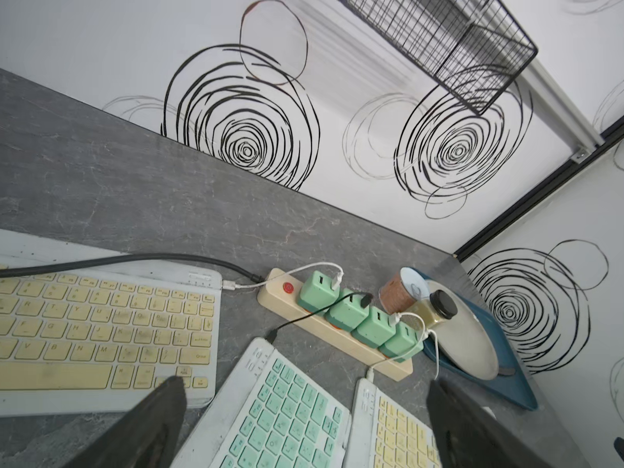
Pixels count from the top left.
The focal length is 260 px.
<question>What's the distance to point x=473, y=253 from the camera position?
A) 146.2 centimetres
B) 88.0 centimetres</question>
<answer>B</answer>
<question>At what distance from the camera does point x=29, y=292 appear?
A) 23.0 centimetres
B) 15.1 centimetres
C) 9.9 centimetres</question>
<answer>A</answer>
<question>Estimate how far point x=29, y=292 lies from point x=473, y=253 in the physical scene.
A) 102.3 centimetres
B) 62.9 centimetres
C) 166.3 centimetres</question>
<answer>A</answer>
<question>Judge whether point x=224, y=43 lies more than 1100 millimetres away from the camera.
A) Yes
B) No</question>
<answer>B</answer>
